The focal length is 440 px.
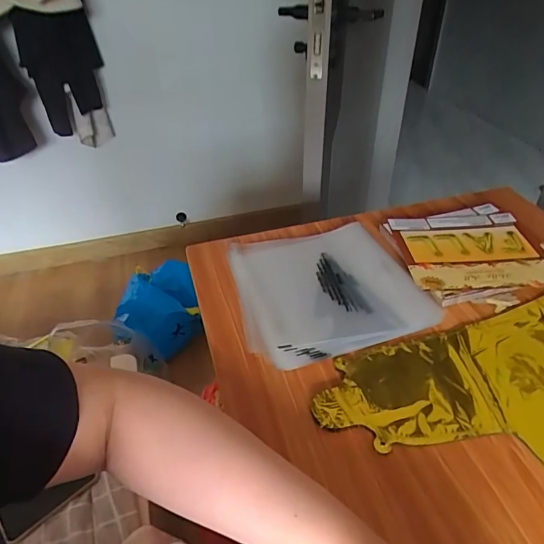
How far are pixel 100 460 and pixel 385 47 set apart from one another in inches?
52.53

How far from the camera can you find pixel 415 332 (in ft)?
1.61

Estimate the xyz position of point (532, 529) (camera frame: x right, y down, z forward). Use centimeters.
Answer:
(20.3, 20.1, 34.0)

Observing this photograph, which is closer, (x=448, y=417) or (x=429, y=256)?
(x=448, y=417)

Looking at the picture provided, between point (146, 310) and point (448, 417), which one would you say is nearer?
point (448, 417)

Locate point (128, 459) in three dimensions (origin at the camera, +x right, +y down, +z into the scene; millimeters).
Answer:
(-111, 146, 339)

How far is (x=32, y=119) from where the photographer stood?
1.39 m

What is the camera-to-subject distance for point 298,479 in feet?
1.04

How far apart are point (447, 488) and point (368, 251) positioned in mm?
299

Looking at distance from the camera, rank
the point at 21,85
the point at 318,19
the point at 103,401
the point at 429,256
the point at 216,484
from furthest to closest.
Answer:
the point at 21,85, the point at 318,19, the point at 429,256, the point at 103,401, the point at 216,484

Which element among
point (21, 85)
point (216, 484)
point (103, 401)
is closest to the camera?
point (216, 484)

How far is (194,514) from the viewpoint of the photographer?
333 millimetres

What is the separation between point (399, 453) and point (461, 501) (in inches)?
2.30

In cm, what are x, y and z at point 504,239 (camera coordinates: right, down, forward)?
(31.7, -4.4, 59.4)

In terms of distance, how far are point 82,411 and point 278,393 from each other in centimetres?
18.5

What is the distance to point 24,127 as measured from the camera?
54.46 inches

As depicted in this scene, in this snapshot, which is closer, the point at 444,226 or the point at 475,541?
the point at 475,541

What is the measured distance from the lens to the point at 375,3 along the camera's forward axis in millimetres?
772

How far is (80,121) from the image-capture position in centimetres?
141.0

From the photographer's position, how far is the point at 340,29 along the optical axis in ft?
2.41

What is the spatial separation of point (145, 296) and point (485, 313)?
1088mm

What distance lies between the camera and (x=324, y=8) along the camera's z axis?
2.158 feet

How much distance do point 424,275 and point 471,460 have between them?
23.0 cm
